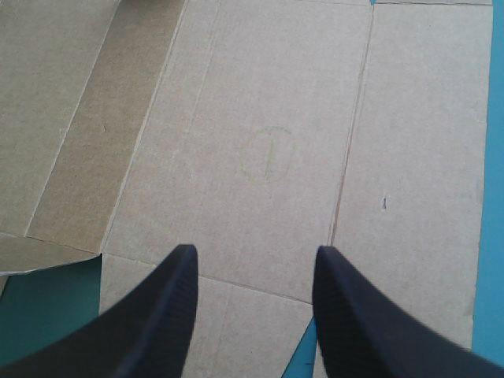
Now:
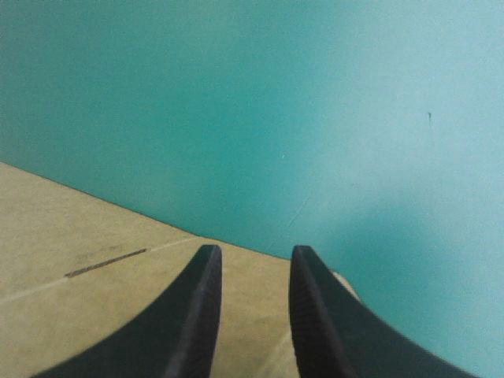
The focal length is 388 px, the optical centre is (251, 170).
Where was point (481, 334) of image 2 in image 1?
[430, 81]
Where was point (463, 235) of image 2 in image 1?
[407, 28]
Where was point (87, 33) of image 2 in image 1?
out of view
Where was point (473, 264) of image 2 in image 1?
[416, 43]
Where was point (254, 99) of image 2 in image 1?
out of view
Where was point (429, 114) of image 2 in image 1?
out of view
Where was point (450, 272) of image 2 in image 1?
[402, 51]
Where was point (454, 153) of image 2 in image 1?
out of view
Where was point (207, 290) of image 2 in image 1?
on the gripper
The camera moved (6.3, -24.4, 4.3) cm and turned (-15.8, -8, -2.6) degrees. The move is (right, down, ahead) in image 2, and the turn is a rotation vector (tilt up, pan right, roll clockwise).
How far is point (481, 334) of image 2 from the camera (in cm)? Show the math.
Same point in image 1: (430, 81)
Lens distortion: small
With the camera's turn undone = (430, 81) rotated by (15.8, 8, 2.6) degrees = (535, -45)
Shift in y = -45 - 334 = -379 px
Pixels from centre = -45 - 170 = -215 px
Depth = (focal length * move down - pixels from centre * move ahead) / shift = (388 * (-24.4) - (-215) * 4.3) / (-379) = (-9467.2 - (-924.5)) / (-379) = -8542.7 / (-379) = 22.5 cm
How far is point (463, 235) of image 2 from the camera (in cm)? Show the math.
Same point in image 1: (407, 28)
Lens distortion: small
With the camera's turn undone = (407, 28) rotated by (15.8, 8, 2.6) degrees = (518, -118)
Shift in y = -118 - 235 = -353 px
Pixels from centre = -118 - 170 = -288 px
Depth = (focal length * move down - pixels from centre * move ahead) / shift = (388 * (-24.4) - (-288) * 4.3) / (-353) = (-9467.2 - (-1238.4)) / (-353) = -8228.8 / (-353) = 23.3 cm
